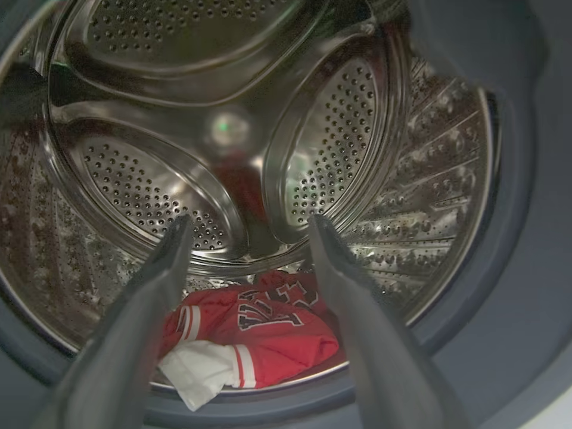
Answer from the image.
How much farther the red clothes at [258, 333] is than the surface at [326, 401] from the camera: 3.9 cm.
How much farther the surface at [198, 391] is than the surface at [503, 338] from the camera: 5.8 cm.
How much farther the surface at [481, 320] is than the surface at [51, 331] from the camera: 3.2 cm.
